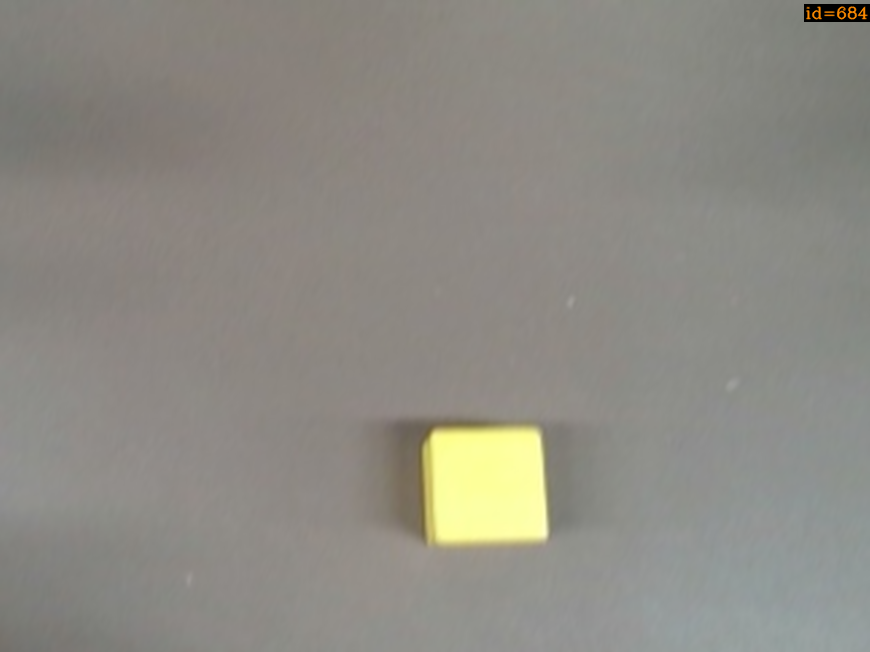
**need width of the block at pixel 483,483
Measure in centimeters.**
6cm.

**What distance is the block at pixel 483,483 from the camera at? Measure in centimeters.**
46cm.

